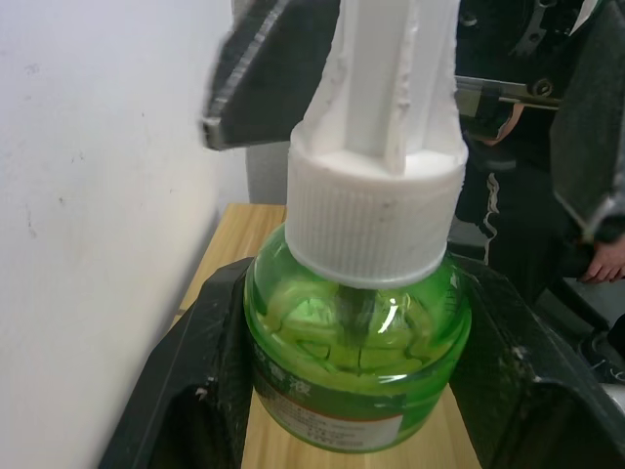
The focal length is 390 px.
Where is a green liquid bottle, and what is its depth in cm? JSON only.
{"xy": [354, 363], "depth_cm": 6.0}
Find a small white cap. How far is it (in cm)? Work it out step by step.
Position in the image: (378, 158)
Endpoints: (291, 138), (465, 147)
Size in the image = √((465 − 291)² + (147 − 138)²) = 174 px
True size ≈ 2.5 cm
Distance from the camera = focal length × true size / size in the image = 390 × 2.5 / 174 = 5.6 cm
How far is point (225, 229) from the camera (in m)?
0.53
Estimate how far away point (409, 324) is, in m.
0.06
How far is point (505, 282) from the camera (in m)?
0.07
